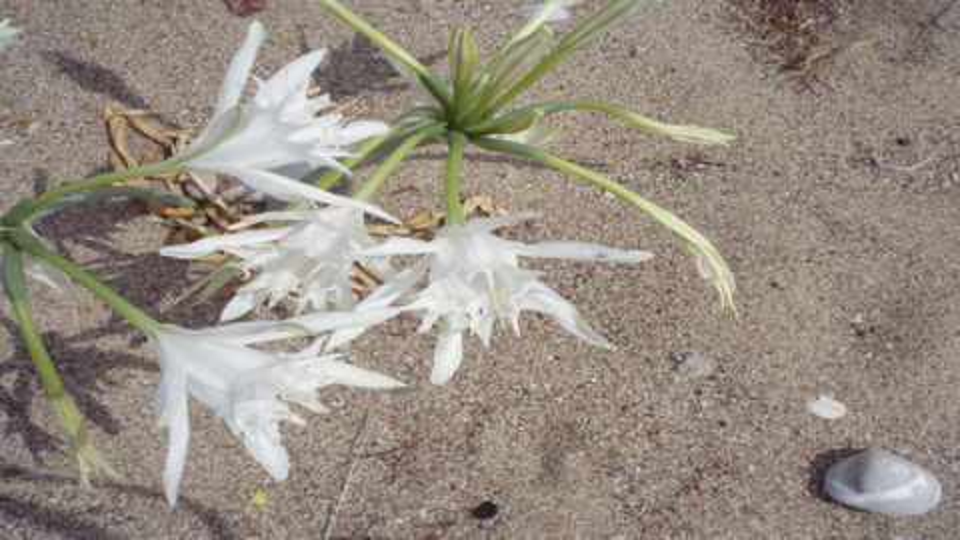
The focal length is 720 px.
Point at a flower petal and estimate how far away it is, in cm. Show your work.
Pixel: (295, 327)
Edge pixels: (197, 333), (401, 311)
Size in pixels = sqrt((401 - 197)^2 + (333 - 311)^2) = 205 px
Actual size ≈ 6.4 cm
Distance = focal length * actual size / size in pixels = 720 * 6.4 / 205 = 22.5 cm
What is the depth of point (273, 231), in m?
0.245
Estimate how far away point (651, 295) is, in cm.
37.0
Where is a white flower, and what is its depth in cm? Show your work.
Pixel: (477, 285)
Edge pixels: (333, 337), (649, 257)
Size in pixels = sqrt((649 - 333)^2 + (337 - 257)^2) = 326 px
Actual size ≈ 11.5 cm
Distance = focal length * actual size / size in pixels = 720 * 11.5 / 326 = 25.4 cm
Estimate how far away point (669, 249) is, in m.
0.385
